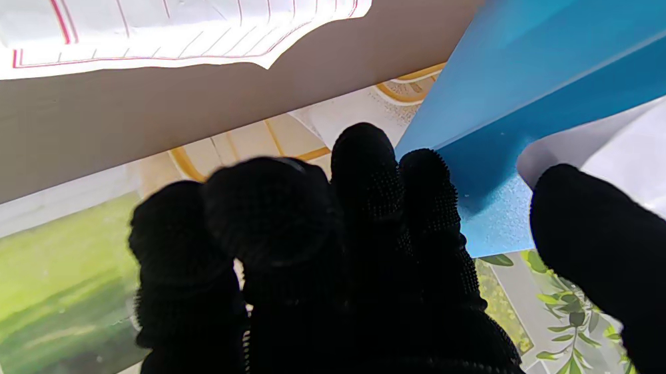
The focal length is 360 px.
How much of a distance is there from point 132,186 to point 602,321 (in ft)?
2.082

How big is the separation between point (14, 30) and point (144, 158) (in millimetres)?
363

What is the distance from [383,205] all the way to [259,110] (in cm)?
39.8

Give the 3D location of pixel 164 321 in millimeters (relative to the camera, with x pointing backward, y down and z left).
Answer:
(-83, 29, 36)

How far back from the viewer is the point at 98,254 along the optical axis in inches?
16.31

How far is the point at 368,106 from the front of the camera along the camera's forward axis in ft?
1.762

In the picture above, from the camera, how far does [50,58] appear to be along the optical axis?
0.206 m

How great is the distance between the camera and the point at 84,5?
12.3cm

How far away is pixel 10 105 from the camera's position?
0.787ft

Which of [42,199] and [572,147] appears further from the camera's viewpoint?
[42,199]

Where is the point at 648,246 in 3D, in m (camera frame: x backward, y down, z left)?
(-0.059, 0.011, -0.056)

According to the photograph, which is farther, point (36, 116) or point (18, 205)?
point (18, 205)

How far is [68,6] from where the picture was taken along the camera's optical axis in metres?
0.120

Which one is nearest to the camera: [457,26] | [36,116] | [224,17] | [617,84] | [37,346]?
[617,84]

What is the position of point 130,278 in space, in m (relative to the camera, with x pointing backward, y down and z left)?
(-0.412, 0.098, 0.215)

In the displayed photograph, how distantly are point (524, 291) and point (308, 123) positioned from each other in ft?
1.233

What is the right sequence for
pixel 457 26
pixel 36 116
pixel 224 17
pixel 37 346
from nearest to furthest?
pixel 224 17 < pixel 36 116 < pixel 37 346 < pixel 457 26

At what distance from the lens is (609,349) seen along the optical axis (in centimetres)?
46.7

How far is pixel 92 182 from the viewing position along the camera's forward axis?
434 millimetres

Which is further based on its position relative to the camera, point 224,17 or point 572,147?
point 224,17

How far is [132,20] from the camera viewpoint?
0.135m

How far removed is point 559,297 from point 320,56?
0.450 metres

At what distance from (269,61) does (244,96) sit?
0.090m
